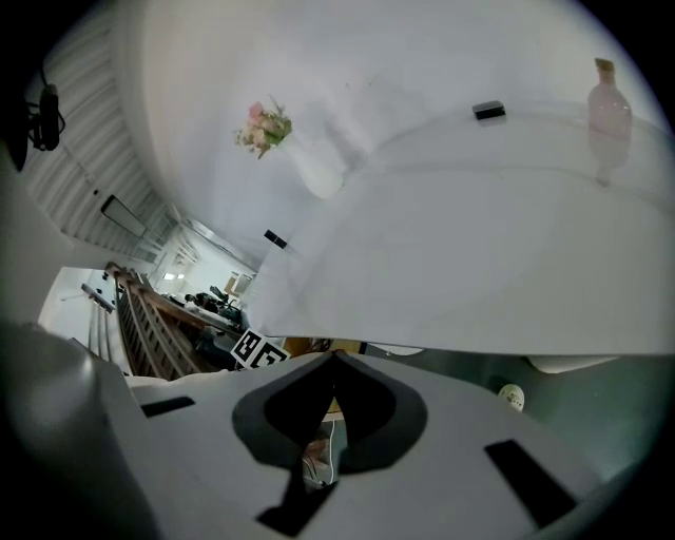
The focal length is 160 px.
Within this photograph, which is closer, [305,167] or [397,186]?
[397,186]

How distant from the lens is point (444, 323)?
104 millimetres

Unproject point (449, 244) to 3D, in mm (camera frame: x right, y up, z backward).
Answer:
(108, 27, -131)

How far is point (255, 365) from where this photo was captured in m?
0.229

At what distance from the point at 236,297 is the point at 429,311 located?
15.369 ft

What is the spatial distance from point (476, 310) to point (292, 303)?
0.252 meters

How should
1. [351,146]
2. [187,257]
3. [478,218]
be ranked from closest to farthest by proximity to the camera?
[478,218], [351,146], [187,257]

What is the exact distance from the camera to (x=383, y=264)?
0.177m

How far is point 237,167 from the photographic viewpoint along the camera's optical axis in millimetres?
724

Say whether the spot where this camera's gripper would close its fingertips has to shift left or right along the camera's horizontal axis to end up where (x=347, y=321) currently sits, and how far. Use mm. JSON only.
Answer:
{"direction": "right", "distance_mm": 20}

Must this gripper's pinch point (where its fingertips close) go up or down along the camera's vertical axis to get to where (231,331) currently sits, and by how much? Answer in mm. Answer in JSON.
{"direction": "down", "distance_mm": 859}

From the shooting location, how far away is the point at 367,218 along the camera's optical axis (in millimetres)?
248

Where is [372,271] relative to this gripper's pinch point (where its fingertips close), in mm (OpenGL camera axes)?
(50, 54, -76)

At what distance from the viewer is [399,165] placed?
275mm

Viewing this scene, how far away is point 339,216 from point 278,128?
0.877 feet

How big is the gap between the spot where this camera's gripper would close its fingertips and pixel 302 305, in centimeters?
14.6

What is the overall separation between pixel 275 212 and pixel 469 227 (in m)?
1.102

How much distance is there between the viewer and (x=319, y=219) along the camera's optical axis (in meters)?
0.401

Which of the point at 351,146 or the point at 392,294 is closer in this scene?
the point at 392,294

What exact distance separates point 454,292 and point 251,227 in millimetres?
1605

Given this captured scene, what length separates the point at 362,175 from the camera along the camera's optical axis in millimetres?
375

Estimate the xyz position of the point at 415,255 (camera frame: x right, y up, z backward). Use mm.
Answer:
(81, 17, -153)

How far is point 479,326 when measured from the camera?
85 mm

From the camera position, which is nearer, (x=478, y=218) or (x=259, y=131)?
(x=478, y=218)

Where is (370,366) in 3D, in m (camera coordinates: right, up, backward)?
(0.021, -0.055, -0.085)

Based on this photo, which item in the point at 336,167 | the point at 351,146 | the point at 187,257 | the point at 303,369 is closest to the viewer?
the point at 303,369

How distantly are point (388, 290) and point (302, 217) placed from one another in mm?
465
